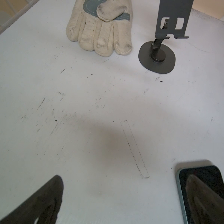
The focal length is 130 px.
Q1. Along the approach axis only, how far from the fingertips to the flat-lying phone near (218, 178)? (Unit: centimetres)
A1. approximately 6.7 cm

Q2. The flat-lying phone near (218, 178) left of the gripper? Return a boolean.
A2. false

